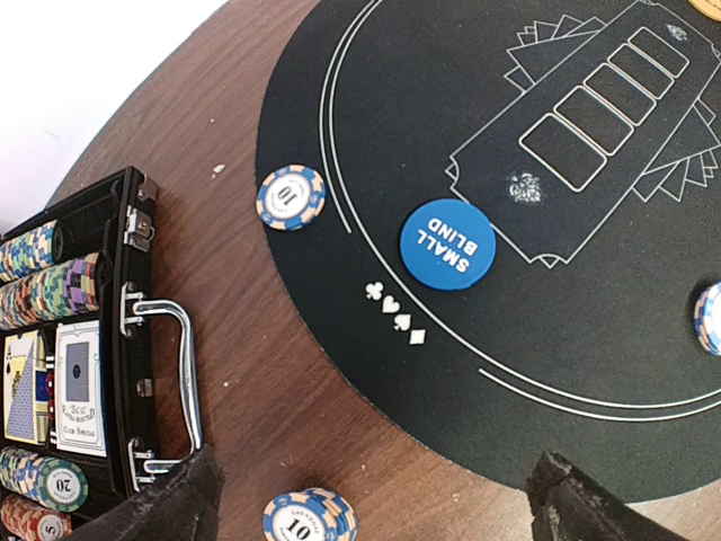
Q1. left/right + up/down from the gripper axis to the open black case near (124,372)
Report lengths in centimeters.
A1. The gripper should go 14.9 cm left and 4.1 cm down.

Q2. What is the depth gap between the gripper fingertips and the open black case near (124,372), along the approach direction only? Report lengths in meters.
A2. 0.086 m or so.

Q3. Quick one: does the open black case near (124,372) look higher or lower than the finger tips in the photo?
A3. In the photo, the open black case near (124,372) appears higher than the finger tips.

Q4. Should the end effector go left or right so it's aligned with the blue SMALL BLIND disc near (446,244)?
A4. Right, that's it.

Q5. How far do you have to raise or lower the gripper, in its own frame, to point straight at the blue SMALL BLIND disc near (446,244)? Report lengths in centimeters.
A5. Move 2.6 cm up.

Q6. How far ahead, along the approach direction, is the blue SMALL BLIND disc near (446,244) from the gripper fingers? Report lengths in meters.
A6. 0.117 m ahead.

